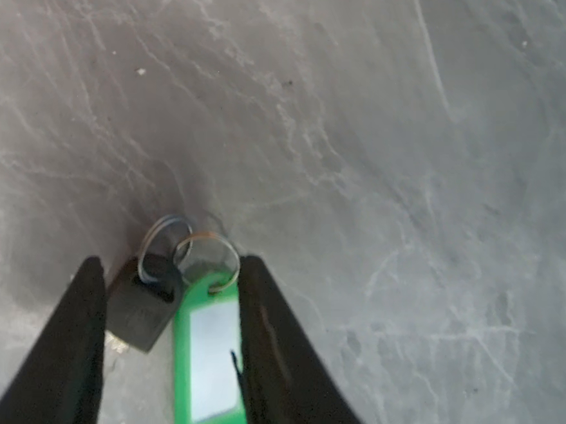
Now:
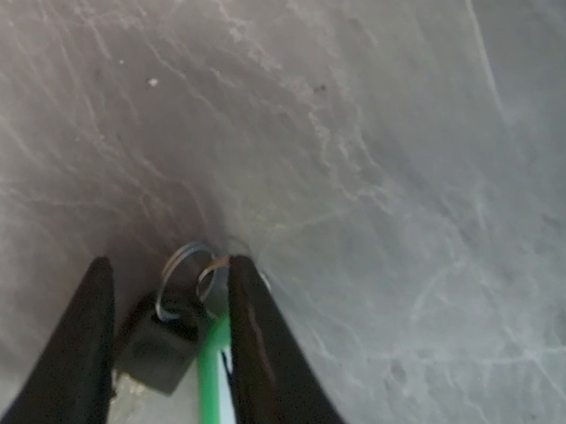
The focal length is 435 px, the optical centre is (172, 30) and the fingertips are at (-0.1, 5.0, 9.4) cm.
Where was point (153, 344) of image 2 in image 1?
[134, 303]
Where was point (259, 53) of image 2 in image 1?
[234, 50]
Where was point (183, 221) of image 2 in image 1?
[163, 196]
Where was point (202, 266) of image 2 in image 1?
[180, 237]
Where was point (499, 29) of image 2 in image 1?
[447, 38]
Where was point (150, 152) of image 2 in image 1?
[136, 134]
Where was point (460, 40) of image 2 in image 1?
[412, 46]
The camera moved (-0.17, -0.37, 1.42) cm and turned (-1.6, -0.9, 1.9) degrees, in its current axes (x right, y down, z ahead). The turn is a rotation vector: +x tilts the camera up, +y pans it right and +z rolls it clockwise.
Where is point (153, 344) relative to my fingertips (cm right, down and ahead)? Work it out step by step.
Match in image 1: (134, 303)
Lens distortion: small
With the camera's turn undone = (134, 303) rotated by (1.6, 0.9, -1.9) degrees = (150, 287)
Shift in y = 287 - 344 = -57 px
Pixels from centre = 287 - 30 = 257 px
Depth = (focal length * move down - pixels from centre * move ahead) / shift = (435 * (-0.37) - 257 * 1.42) / (-57) = (-160.95 - 364.94) / (-57) = -525.89 / (-57) = 9.2 cm
Right of the camera ≈ -0.4 cm
Down from the camera ≈ 6.3 cm
From the fingertips = (right, down, depth) - fingertips = (-0.4, 6.3, 9.2) - (-0.1, 5.0, 9.4) = (-0.3, 1.3, -0.2) cm
Between the fingers? maybe
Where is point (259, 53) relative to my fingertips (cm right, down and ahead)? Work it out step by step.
Match in image 1: (234, 50)
Lens distortion: small
With the camera's turn undone = (234, 50) rotated by (1.6, 0.9, -1.9) degrees = (241, 36)
Shift in x = 241 - 259 = -18 px
Pixels from centre = 241 - 172 = 69 px
Depth = (focal length * move right - pixels from centre * move ahead) / shift = (435 * (-0.17) - 69 * 1.42) / (-18) = (-73.95 - 97.98) / (-18) = -171.93 / (-18) = 9.6 cm
Right of the camera = (x - centre x) * depth / focal length = (259 - 172) * 9.6 / 435 = 1.9 cm
Down from the camera = (y - centre y) * depth / focal length = (53 - 30) * 9.6 / 435 = 0.5 cm
From the fingertips = (right, down, depth) - fingertips = (1.9, 0.5, 9.6) - (-0.1, 5.0, 9.4) = (2.0, -4.5, 0.2) cm
Between the fingers? no
